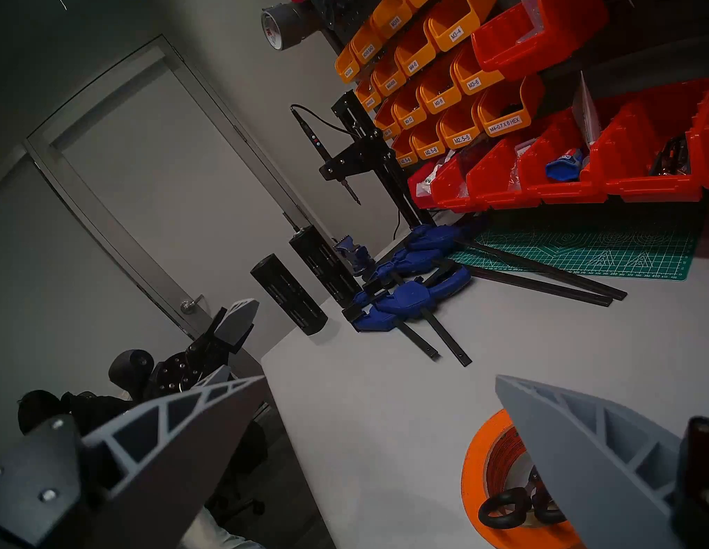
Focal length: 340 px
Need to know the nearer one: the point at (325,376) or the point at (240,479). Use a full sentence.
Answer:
The point at (325,376) and the point at (240,479) differ in depth, and the closer of them is the point at (325,376).
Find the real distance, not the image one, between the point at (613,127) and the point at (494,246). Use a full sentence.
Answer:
The actual distance between the point at (613,127) and the point at (494,246) is close to 1.0 ft.
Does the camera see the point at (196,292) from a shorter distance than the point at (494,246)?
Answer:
no
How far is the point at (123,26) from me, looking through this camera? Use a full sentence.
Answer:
The camera is separated from the point at (123,26) by 6.1 ft.
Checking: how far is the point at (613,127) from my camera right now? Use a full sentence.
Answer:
The point at (613,127) lies at roughly 1.1 ft from the camera.
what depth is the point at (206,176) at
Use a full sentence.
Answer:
The point at (206,176) lies at roughly 7.1 ft from the camera.
